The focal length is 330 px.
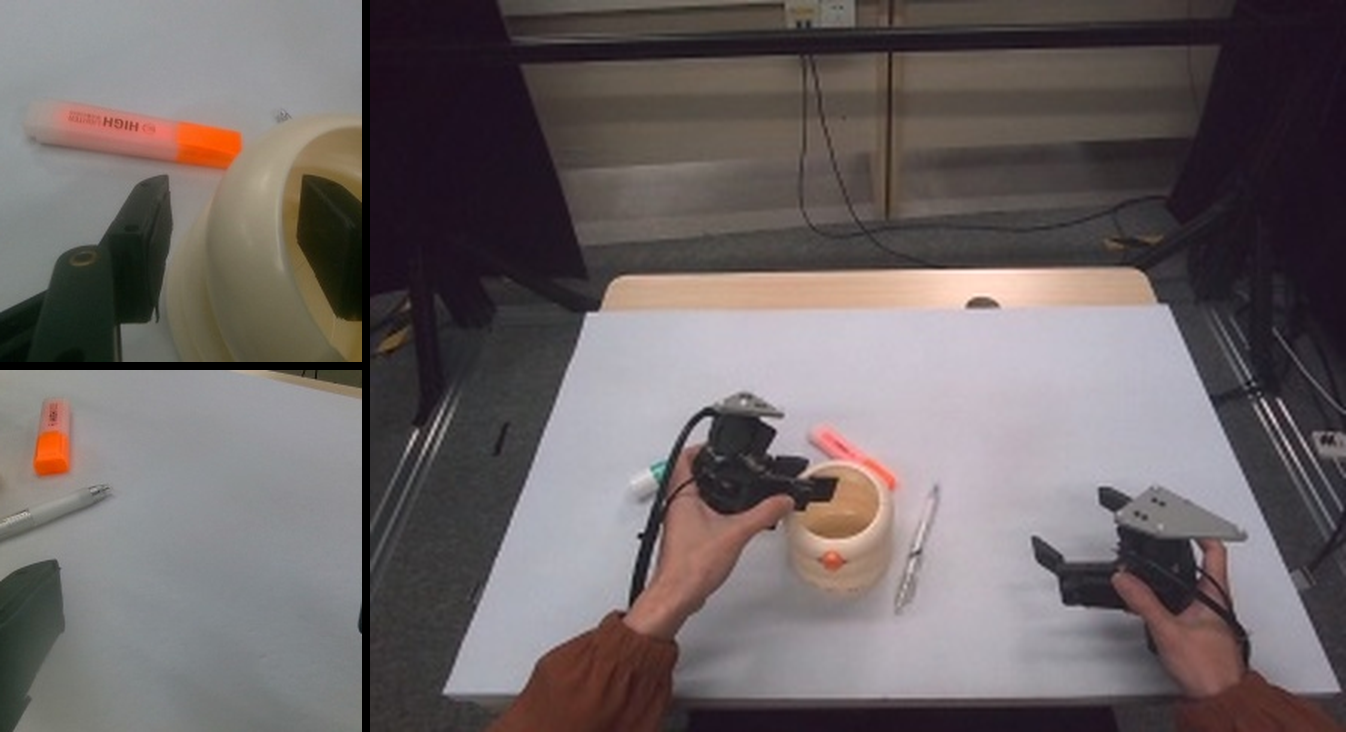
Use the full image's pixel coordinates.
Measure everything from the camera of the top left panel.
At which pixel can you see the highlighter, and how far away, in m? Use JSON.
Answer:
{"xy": [133, 134], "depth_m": 0.183}

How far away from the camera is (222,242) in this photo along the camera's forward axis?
8.6 cm

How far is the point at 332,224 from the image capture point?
0.08 m

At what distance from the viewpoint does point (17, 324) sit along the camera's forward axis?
64 mm

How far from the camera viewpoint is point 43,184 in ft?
0.57

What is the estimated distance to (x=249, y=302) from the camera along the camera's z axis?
0.08 meters

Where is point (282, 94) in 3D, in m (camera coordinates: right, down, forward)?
(0.078, -0.066, 0.244)

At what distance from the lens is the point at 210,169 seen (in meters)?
0.20

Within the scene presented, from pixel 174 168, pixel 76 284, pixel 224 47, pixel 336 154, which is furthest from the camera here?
pixel 224 47

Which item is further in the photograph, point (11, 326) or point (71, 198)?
point (71, 198)

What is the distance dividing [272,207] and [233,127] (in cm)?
14.4

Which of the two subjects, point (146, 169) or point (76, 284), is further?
point (146, 169)

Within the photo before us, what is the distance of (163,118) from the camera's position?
0.21m

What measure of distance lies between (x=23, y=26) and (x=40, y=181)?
11.3 centimetres

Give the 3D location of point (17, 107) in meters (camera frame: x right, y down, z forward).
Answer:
(-0.091, -0.041, 0.190)

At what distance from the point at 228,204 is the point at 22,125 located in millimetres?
143

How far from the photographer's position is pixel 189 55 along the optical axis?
240mm

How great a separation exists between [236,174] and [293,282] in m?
0.04
